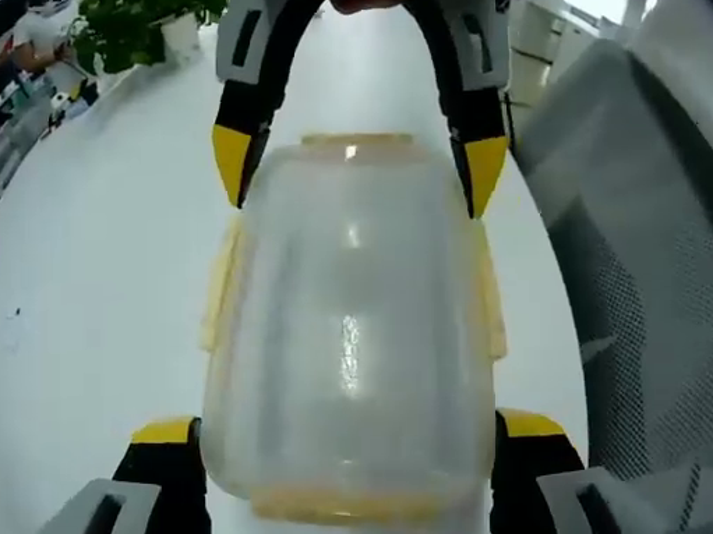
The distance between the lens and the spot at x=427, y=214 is 18.8 centimeters.
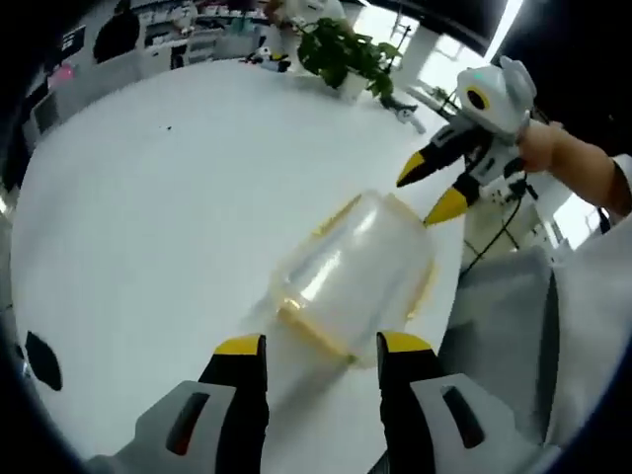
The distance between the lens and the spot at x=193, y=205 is 22.5 centimeters.
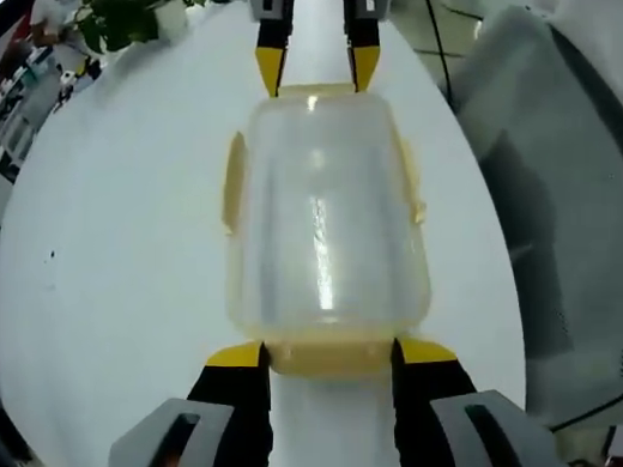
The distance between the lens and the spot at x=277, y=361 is 11.1 centimeters.
